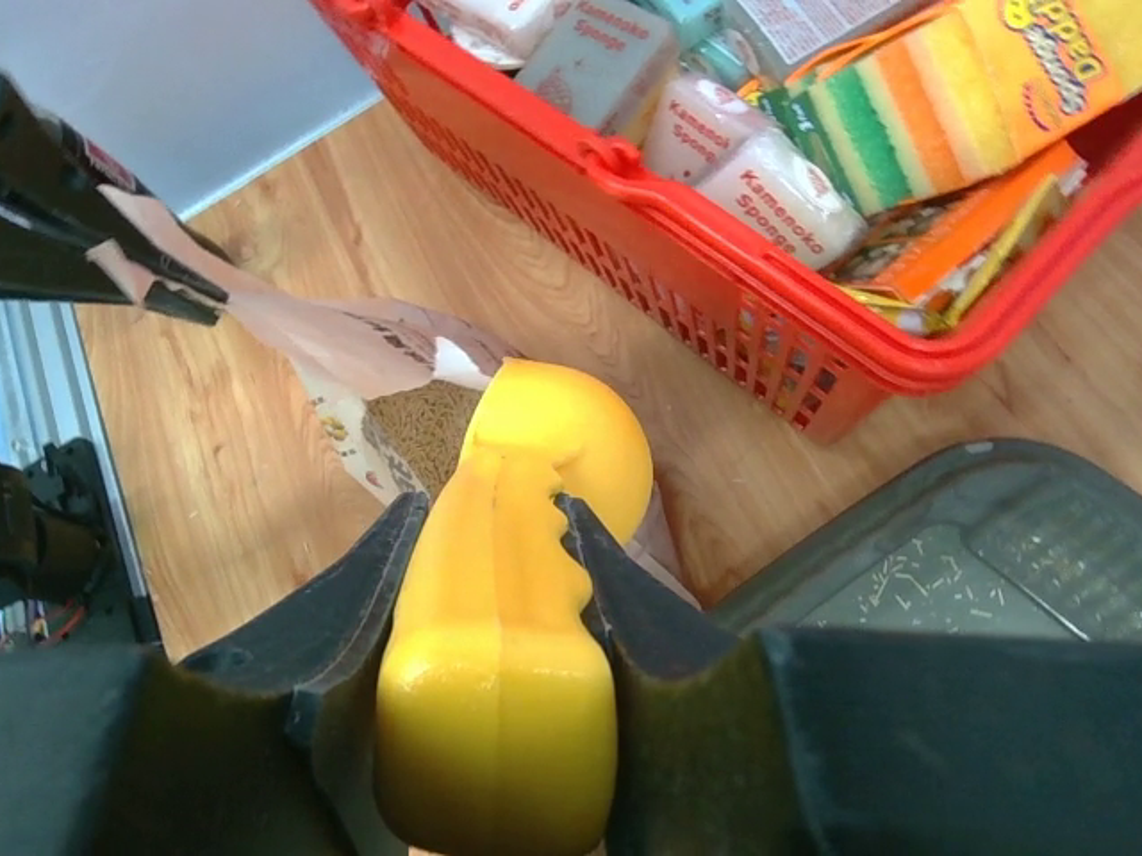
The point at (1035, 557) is seven centimetres above the tabletop.
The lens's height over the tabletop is forty-nine centimetres.
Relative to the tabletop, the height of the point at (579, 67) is thirteen centimetres.
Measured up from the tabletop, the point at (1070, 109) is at seventeen centimetres.
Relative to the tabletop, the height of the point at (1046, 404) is zero centimetres.
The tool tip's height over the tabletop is thirty-five centimetres.
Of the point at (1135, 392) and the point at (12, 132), the point at (1135, 392) is lower.
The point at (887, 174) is fourteen centimetres above the tabletop.
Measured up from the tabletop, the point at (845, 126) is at fifteen centimetres.
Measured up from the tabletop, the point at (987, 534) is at eight centimetres.
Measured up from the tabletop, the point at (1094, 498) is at eight centimetres.
